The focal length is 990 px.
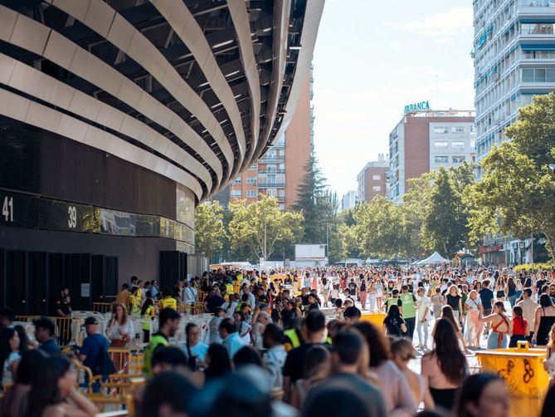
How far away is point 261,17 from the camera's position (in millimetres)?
25641

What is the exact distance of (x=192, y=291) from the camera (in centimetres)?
2984

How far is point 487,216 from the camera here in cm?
5984

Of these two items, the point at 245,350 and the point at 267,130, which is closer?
the point at 245,350

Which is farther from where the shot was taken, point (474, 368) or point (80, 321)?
point (80, 321)

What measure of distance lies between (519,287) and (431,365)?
31257mm

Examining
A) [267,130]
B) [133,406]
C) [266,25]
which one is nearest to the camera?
[133,406]

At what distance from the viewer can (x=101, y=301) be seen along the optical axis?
30.0 meters

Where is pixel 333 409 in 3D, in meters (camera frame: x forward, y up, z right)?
(3.17, -0.64, 0.18)

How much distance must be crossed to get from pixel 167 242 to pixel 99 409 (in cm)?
3284

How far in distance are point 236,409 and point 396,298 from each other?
2105 centimetres

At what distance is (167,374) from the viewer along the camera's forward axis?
3.55m

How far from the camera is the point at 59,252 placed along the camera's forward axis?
26797 mm

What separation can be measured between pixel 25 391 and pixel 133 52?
1652 cm

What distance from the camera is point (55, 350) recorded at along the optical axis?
8977 mm

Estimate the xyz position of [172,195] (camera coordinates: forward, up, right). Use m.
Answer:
(44.09, 0.57, -4.64)

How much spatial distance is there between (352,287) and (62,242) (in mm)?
20509

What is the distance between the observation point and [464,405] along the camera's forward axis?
5270 millimetres

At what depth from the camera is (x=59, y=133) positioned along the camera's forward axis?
2438 centimetres

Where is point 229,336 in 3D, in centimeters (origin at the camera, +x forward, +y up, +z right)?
(1027, -132, -50)

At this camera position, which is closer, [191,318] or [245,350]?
[245,350]

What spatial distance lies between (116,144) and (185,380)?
2696cm

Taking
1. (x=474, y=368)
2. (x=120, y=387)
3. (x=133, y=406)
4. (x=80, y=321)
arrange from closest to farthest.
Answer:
(x=133, y=406), (x=120, y=387), (x=474, y=368), (x=80, y=321)
